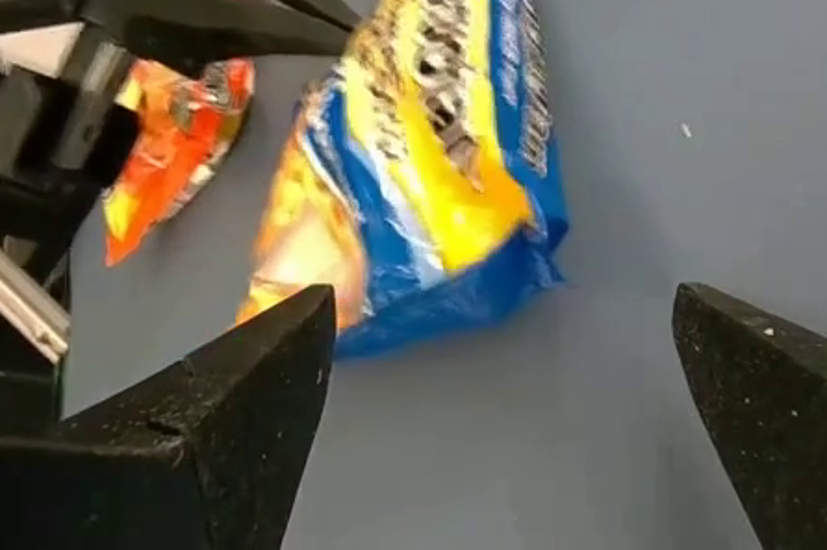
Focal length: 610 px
fingers to the packet at (418, 217) forward along the tool axis:
3.8 cm
jaw alignment to the packet at (418, 217):
left 2.1 cm, up 0.4 cm
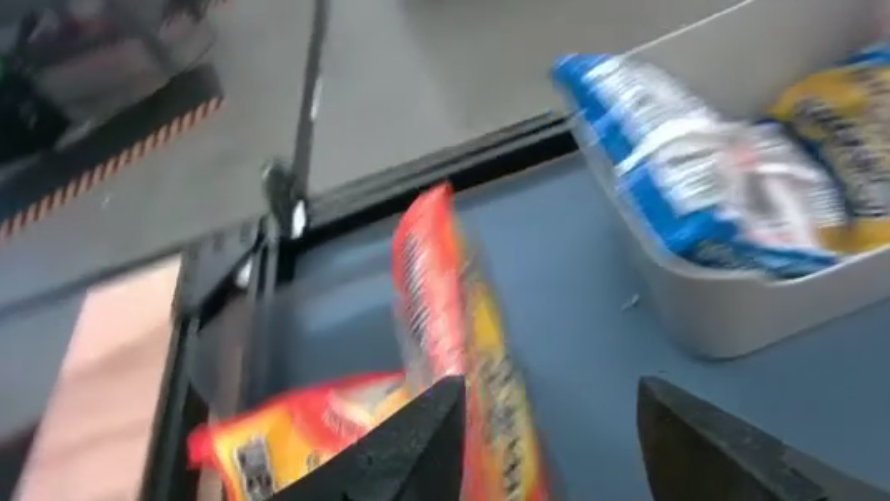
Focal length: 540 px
fingers to the yellow-and-blue soy-sauce noodle packet at (874, 110) forward along the tool axis:
16.5 cm
jaw alignment to the orange Maruchan packet at (268, 446):
left 10.6 cm, down 7.3 cm
